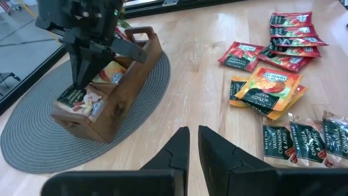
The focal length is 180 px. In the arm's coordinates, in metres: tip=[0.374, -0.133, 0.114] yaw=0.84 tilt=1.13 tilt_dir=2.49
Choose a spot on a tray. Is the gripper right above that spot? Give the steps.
Tray: at (111, 98)
Going straight down, the gripper lands at: (204, 193)
Offset right in the image ≈ -0.126 m
Offset up in the image ≈ 0.132 m
Image right, in the arm's axes = (cos(yaw), sin(yaw)) = (cos(0.84), sin(0.84)) = (0.667, 0.745)
Image up, in the arm's axes = (-sin(yaw), cos(yaw)) = (-0.745, 0.667)
Move = offset right × image right + offset up × image up = -0.126 × (0.667, 0.745) + 0.132 × (-0.745, 0.667) = (-0.182, -0.006) m
Goal = tip + move = (0.374, -0.133) + (-0.182, -0.006) = (0.192, -0.139) m
Length of the move = √((-0.182)² + (-0.006)²) = 0.182 m
Lined up (within 0.02 m)? 0.182 ≥ 0.02, so no
